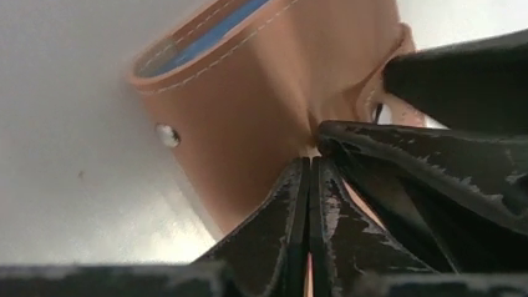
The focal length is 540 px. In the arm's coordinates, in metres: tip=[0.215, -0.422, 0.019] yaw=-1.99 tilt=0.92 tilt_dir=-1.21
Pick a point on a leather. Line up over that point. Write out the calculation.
Leather: at (287, 74)
Going straight down, the gripper lands at: (273, 151)
Error right in the picture ≈ -0.008 m (measured in the arm's xy plane; from this camera angle, the point appears right of the landing spot)
Error up in the picture ≈ 0.028 m
Picture right, in the arm's axes = (cos(yaw), sin(yaw)) = (cos(-1.99), sin(-1.99)) = (-0.407, -0.913)
Picture up, in the arm's axes = (-sin(yaw), cos(yaw)) = (0.913, -0.407)
Move = error right × picture right + error up × picture up = -0.008 × (-0.407, -0.913) + 0.028 × (0.913, -0.407) = (0.029, -0.004) m
Goal = tip + move = (0.215, -0.422) + (0.029, -0.004) = (0.244, -0.426) m
Distance to move = √(0.029² + (-0.004)²) = 0.029 m
Lined up before moving (within 0.02 m)? 0.029 ≥ 0.02, so no
